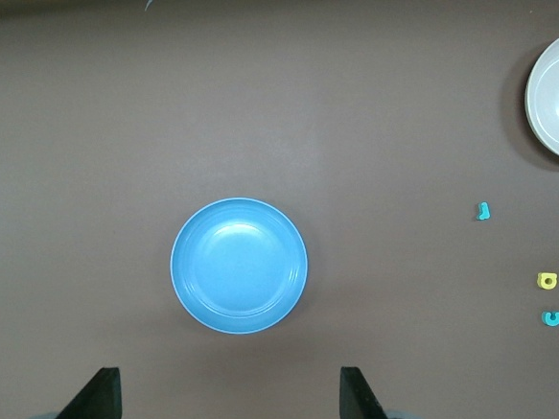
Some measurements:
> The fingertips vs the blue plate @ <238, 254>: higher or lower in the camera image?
lower
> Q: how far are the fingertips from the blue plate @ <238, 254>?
39.1 cm
